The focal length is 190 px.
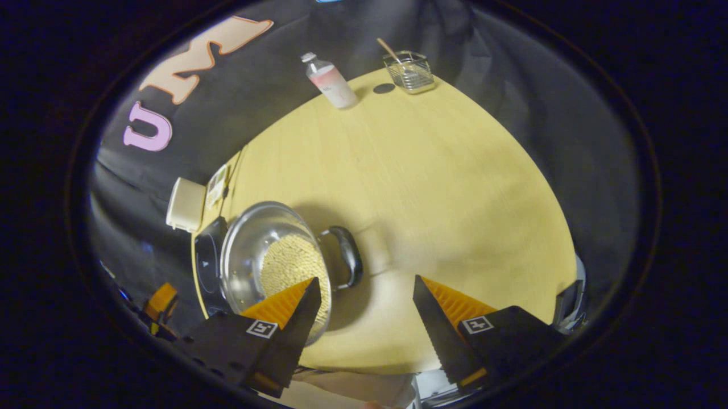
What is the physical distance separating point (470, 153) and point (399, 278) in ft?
0.739

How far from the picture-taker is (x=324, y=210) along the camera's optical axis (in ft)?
0.982

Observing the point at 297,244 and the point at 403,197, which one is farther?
the point at 297,244

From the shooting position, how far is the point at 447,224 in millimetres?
214

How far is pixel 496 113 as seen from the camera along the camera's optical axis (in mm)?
528

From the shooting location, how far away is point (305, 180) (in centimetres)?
34.1

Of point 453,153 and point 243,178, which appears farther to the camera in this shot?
point 243,178

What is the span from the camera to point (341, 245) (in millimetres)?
212

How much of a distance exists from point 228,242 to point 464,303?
0.371 m

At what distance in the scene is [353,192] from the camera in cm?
28.8

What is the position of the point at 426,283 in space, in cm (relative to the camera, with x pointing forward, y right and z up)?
(12.2, 4.7, -6.5)

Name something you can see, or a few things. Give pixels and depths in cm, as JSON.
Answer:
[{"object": "desk", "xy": [426, 187], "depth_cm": 24.1}]

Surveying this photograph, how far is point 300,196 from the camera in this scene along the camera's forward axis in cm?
33.4

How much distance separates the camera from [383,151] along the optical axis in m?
0.290

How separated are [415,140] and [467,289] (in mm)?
260

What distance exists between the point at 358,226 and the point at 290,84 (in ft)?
1.600

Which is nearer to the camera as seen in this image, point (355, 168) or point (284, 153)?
point (355, 168)

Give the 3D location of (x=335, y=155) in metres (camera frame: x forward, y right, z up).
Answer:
(0.330, -0.054, 0.114)
